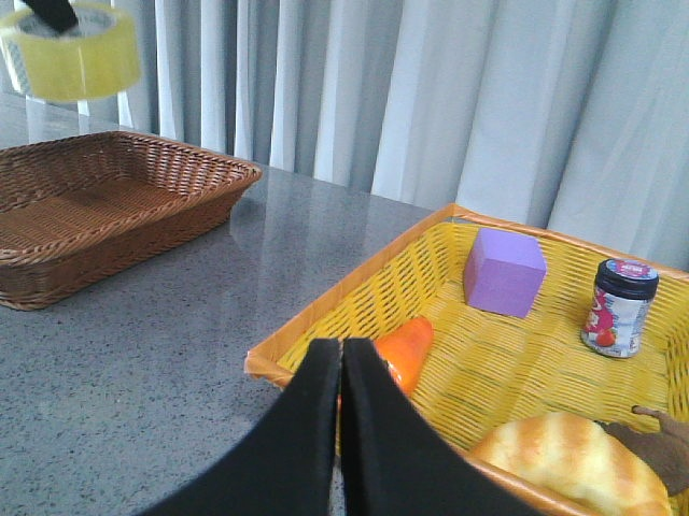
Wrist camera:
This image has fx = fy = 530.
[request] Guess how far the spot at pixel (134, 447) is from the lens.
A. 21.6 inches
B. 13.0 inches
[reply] B
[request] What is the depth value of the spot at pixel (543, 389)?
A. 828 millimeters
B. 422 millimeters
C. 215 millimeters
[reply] B
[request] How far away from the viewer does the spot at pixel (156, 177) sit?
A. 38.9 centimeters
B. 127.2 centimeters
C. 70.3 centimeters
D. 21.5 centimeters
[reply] C
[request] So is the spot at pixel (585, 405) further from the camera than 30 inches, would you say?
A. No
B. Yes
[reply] A
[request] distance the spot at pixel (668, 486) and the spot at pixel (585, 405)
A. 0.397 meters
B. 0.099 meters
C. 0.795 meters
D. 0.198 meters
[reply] B
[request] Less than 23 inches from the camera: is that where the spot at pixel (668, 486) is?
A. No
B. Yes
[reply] B
